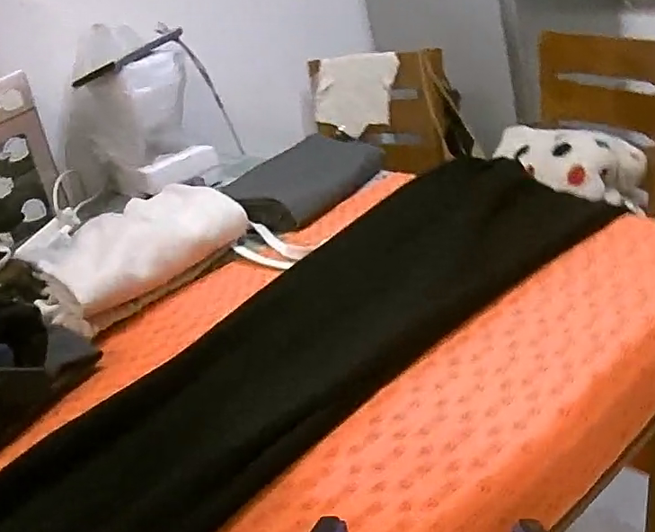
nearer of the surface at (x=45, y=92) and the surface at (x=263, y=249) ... the surface at (x=263, y=249)
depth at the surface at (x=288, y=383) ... 58.5 cm
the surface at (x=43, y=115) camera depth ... 142.3 cm
